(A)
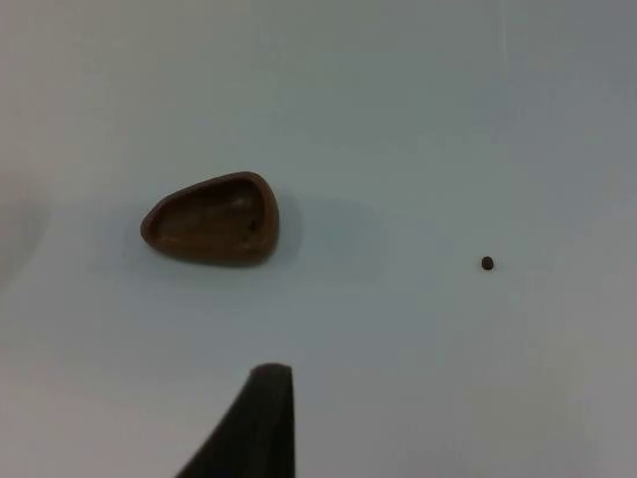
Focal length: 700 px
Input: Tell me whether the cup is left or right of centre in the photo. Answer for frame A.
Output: left
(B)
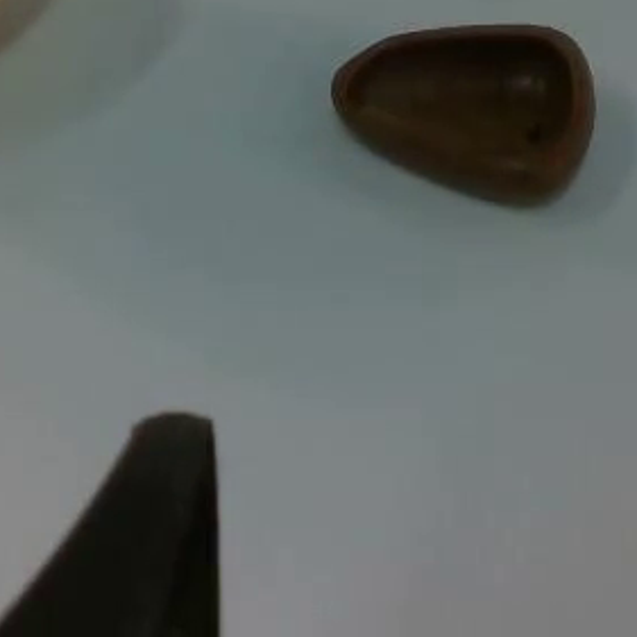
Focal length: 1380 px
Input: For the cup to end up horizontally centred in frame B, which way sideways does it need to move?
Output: left
